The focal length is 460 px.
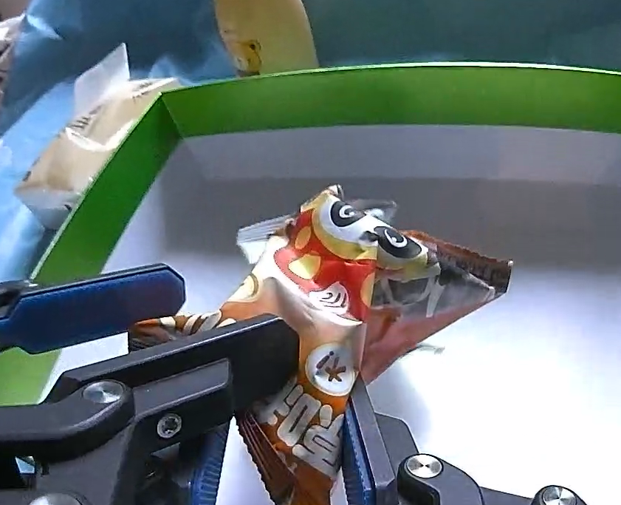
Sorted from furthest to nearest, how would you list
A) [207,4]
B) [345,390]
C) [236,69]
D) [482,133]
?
[207,4]
[236,69]
[482,133]
[345,390]

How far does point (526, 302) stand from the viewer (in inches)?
7.31

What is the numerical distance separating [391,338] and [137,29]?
51.5 centimetres

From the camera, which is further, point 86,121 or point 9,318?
point 86,121

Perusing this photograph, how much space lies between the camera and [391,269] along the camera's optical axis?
111 mm

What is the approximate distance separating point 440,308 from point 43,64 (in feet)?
2.113

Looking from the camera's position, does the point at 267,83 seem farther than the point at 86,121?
No

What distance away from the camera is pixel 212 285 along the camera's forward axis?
0.761ft

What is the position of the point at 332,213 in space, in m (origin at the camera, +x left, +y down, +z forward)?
(-0.006, -0.010, 0.119)

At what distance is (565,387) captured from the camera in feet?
0.514

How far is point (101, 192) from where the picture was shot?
0.659 ft

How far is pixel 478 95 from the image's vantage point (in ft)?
0.646

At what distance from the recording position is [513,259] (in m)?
0.202

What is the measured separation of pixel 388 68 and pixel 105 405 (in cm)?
18.8

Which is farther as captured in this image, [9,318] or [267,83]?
[267,83]

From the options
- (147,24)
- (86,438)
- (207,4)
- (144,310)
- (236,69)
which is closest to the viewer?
(86,438)

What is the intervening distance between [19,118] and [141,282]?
52.6 cm

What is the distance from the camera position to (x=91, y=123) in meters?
0.266

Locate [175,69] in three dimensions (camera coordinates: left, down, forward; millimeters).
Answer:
(130, -179, 407)

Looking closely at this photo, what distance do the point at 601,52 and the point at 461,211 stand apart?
0.641ft

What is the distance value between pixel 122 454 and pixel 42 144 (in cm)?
43.7

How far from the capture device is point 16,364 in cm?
15.2

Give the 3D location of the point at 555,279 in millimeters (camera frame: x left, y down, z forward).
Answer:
(-113, 12, 189)
